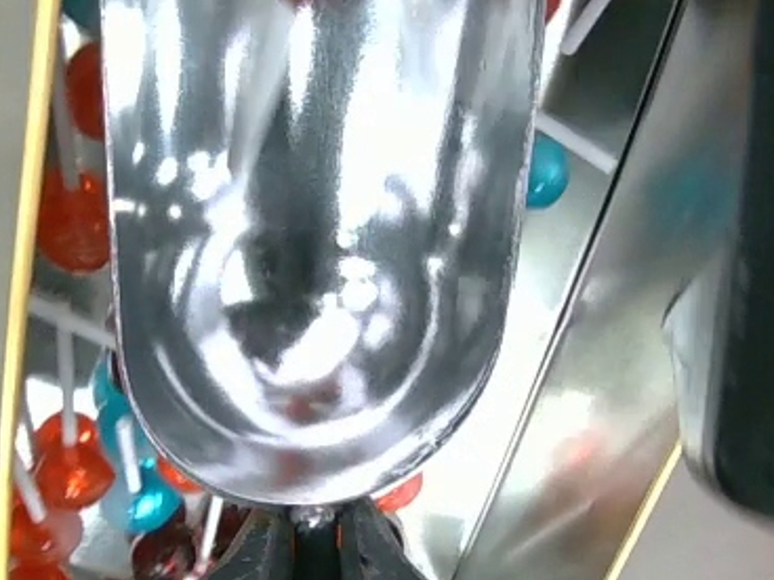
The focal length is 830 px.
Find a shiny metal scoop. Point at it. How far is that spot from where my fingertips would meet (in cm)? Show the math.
Where the fingertips would meet: at (322, 514), depth ~ 14.9 cm
Shiny metal scoop: at (322, 74), depth ~ 10.1 cm
Forward = object depth - fingertip depth = 10.1 - 14.9 = -4.8 cm
Right of the fingertips ~ 0.1 cm
Down from the fingertips ~ -6.1 cm
Straight-line distance = sqrt(forward**2 + right**2 + down**2) = sqrt((-4.8)**2 + 0.1**2 + (-6.1)**2) = 7.8 cm
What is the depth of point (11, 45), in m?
0.129
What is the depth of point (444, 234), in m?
0.112
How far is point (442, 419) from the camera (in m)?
0.121
